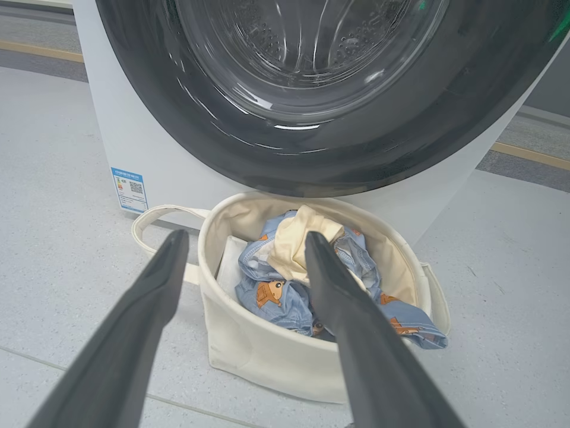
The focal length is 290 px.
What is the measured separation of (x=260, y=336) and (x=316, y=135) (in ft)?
0.883

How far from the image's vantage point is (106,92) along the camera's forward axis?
428 mm

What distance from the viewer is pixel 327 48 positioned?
36.9 cm

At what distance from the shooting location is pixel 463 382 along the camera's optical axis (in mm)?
533

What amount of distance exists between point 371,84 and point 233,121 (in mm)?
194

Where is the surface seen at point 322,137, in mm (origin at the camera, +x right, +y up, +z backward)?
(52, 106, -408)

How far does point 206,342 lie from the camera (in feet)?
1.600

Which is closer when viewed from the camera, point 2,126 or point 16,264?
point 16,264

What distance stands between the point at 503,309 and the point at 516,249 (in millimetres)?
241

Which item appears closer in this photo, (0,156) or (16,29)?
(0,156)

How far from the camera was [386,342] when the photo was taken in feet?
0.212

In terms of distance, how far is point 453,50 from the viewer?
31.4cm

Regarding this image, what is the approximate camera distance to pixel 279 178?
450 mm

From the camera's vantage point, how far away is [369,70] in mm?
371

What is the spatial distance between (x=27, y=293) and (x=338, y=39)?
2.159 ft

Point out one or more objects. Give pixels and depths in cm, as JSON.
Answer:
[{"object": "basket", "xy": [257, 357], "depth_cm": 39.1}, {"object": "white washing machine", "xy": [145, 143], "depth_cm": 48.7}, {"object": "clothes", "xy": [282, 286], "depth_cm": 38.0}]

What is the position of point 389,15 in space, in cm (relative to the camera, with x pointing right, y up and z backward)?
(11.7, 22.3, -32.7)

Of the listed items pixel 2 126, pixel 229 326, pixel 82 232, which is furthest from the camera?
pixel 2 126
